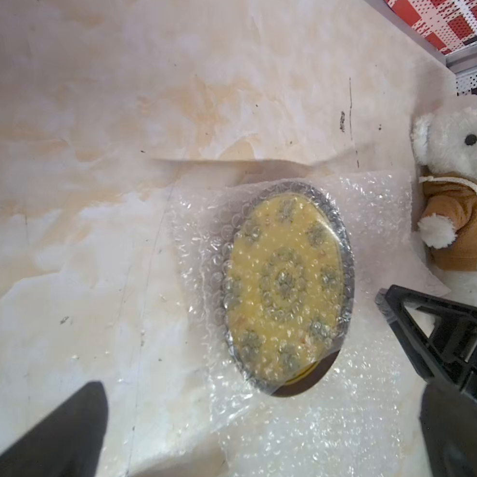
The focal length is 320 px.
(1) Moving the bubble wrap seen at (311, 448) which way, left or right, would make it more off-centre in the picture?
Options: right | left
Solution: right
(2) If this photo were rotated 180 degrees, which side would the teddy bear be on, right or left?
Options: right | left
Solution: left
